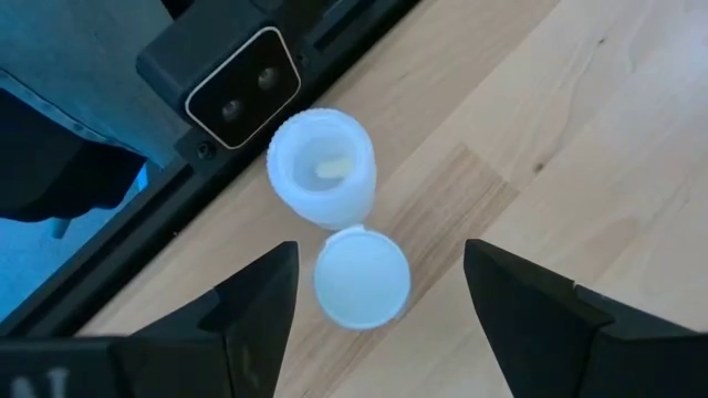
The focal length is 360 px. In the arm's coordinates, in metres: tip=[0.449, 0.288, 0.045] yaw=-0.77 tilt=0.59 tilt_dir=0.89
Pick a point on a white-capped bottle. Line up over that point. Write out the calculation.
White-capped bottle: pixel (362, 275)
Going straight down, the gripper lands at: (389, 256)
Error right in the picture ≈ -0.007 m
Error up in the picture ≈ -0.006 m
Picture right, in the arm's axes = (cos(yaw), sin(yaw)) = (cos(-0.77), sin(-0.77)) = (0.718, -0.696)
Picture up, in the arm's axes = (-sin(yaw), cos(yaw)) = (0.696, 0.718)
Move = error right × picture right + error up × picture up = -0.007 × (0.718, -0.696) + (-0.006) × (0.696, 0.718) = (-0.009, 0.001) m
Target = tip + move = (0.449, 0.288) + (-0.009, 0.001) = (0.440, 0.289) m
Length of the move = √((-0.009)² + 0.001²) = 0.009 m
Lined up before moving (within 0.02 m)? 0.009 < 0.02, so yes
